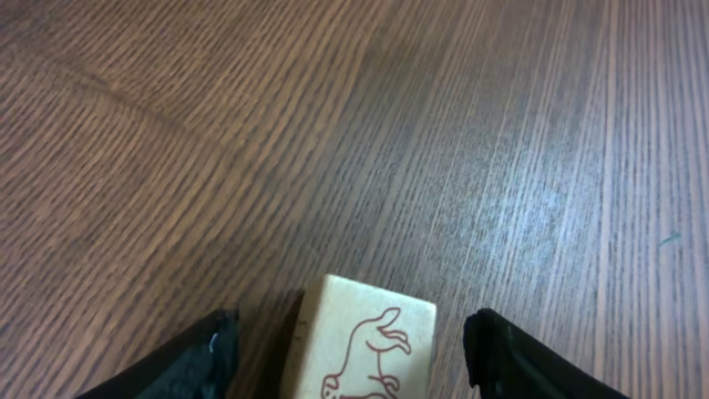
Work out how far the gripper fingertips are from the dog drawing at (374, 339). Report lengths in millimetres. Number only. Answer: 15
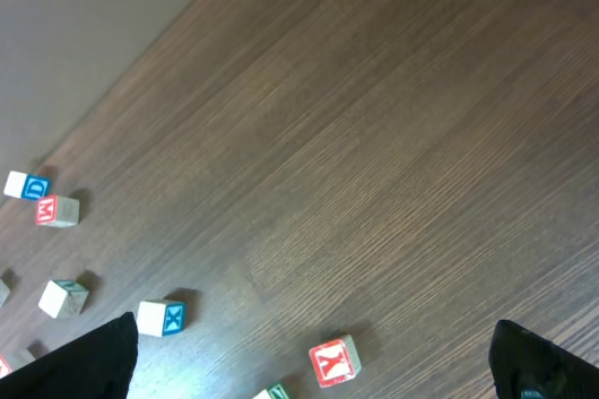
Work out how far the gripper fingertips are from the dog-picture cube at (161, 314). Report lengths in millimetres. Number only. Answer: 294
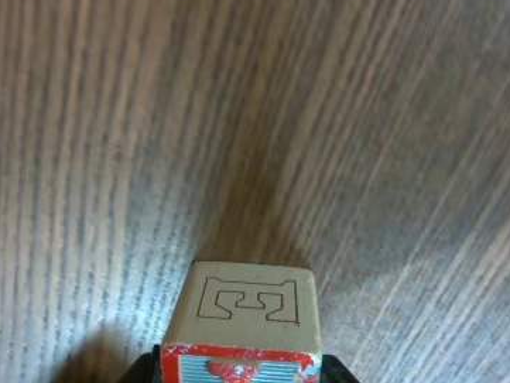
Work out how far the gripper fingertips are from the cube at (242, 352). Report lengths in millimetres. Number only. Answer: 14
